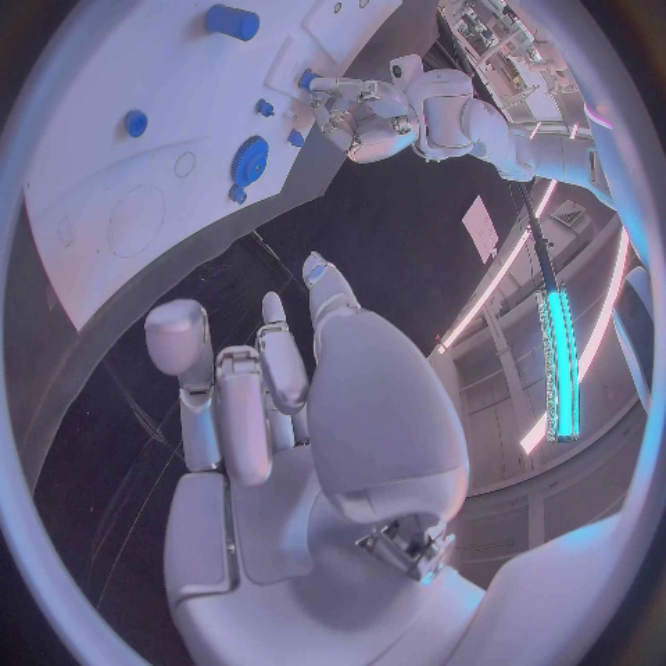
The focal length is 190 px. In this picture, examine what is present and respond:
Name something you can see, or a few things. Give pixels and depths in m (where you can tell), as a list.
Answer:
- cylinder (232, 21)
- gear (249, 158): 0.183 m

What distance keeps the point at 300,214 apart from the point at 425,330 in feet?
2.971

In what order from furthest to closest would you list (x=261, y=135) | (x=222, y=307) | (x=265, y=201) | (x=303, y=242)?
(x=303, y=242) → (x=222, y=307) → (x=265, y=201) → (x=261, y=135)

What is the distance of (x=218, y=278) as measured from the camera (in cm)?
73.9

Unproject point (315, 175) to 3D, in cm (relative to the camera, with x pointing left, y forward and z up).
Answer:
(2.9, 46.3, 36.0)

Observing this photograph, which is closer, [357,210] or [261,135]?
[261,135]

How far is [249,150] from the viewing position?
0.175m

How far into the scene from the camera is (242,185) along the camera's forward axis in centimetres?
20.5

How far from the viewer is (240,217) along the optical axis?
290mm

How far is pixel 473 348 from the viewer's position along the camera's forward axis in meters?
2.199

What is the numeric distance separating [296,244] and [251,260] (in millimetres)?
257

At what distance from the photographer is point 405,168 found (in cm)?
74.1

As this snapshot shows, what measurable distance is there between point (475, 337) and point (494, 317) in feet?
1.695

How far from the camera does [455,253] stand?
34.42 inches

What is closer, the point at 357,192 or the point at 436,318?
the point at 357,192

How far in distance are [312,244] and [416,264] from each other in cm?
58.1

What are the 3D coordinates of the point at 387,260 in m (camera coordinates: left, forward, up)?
(-0.335, 0.954, 0.315)

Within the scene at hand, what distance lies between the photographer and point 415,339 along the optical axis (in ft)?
3.491
